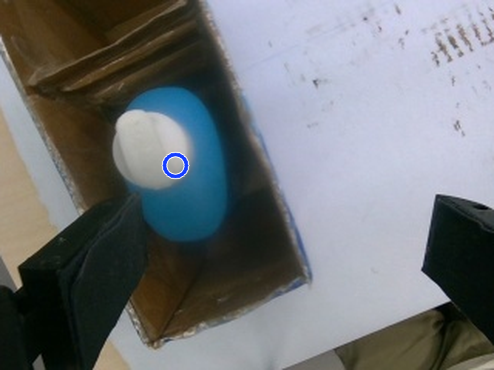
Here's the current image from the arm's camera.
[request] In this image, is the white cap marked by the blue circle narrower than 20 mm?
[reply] No
